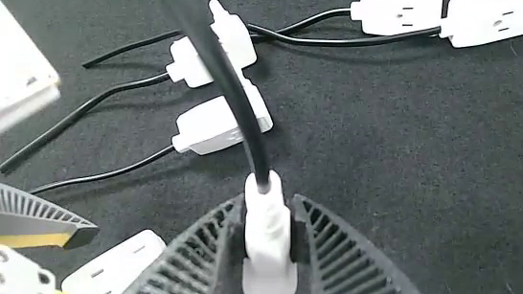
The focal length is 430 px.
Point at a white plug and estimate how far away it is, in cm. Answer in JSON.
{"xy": [265, 249], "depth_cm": 11.9}
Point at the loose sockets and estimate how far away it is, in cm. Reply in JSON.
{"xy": [402, 6], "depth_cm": 26.7}
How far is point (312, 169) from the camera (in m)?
0.241
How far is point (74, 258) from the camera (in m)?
0.237
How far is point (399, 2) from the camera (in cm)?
26.7
